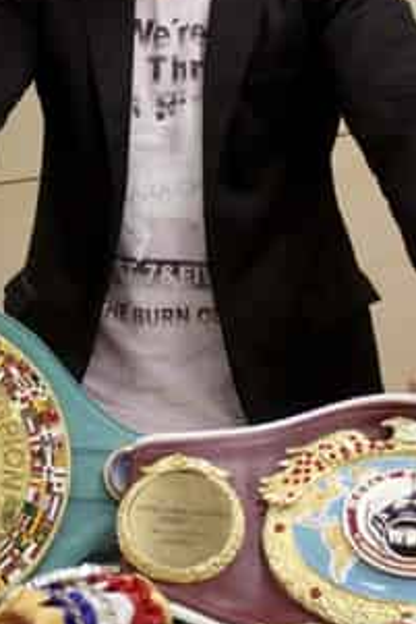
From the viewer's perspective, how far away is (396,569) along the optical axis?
99 cm

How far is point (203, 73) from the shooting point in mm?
1416

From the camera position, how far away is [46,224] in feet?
4.96

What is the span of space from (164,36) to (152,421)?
405 mm

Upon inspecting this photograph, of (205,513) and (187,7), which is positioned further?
(187,7)

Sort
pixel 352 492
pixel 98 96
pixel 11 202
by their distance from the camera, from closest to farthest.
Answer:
pixel 352 492 < pixel 98 96 < pixel 11 202

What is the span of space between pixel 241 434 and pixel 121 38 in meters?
0.56

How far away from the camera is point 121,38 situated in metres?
1.44

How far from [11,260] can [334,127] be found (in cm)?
259

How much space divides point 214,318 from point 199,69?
0.85ft

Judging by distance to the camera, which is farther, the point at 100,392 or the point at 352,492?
the point at 100,392

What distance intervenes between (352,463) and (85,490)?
215 millimetres

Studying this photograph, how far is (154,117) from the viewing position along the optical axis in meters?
1.45

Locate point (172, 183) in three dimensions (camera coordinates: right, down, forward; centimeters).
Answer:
(-4, -13, 143)

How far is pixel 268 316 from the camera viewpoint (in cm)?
142

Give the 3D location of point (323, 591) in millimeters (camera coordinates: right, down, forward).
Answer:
(81, 194, 994)

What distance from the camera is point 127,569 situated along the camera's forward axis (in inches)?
41.0

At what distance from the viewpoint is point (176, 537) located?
103cm

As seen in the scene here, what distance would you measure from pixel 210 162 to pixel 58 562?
474 mm

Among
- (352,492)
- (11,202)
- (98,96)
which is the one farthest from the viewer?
(11,202)

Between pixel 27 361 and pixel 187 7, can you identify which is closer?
pixel 27 361

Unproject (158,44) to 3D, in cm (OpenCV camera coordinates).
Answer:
(-5, -28, 146)

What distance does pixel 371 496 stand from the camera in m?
1.01
